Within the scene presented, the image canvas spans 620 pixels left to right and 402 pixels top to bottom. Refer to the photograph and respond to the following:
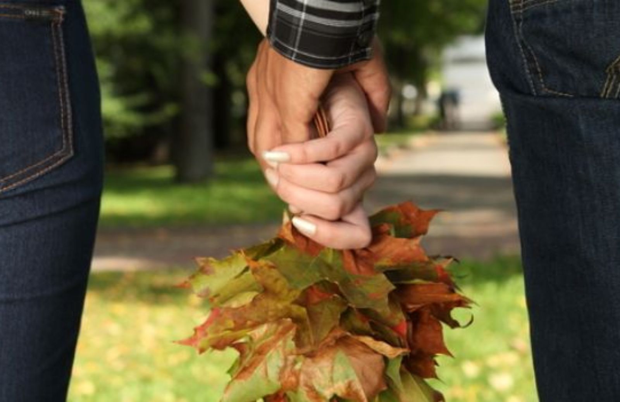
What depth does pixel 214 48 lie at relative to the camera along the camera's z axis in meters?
19.6

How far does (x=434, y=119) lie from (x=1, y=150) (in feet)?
158

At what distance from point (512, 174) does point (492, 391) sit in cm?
354

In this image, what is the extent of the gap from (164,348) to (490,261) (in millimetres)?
3509

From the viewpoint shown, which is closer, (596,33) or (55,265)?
(596,33)

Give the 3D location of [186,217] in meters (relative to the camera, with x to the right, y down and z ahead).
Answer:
(-1.50, 0.21, 13.71)

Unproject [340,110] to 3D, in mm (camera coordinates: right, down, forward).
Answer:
(48, -143, 1780)

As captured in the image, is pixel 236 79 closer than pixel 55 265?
No

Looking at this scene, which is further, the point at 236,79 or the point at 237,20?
the point at 236,79

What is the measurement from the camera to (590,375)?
1.55m

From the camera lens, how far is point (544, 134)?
1.52 metres

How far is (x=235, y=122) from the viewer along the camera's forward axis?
36125 mm

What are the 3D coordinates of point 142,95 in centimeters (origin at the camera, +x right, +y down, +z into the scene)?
(-279, -175, 1869)

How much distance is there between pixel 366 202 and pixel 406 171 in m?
6.42

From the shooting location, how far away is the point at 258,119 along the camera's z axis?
6.22 ft

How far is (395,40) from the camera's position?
30969mm

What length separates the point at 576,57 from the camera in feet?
4.74

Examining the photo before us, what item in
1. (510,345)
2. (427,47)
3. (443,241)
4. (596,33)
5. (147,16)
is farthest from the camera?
(427,47)

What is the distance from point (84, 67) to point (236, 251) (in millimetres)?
454

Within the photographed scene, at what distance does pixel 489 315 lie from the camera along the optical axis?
654 centimetres

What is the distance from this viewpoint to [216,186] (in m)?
18.4

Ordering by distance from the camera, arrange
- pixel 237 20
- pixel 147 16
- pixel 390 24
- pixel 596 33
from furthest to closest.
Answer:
pixel 390 24 → pixel 237 20 → pixel 147 16 → pixel 596 33

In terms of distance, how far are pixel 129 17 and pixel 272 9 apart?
1523 centimetres
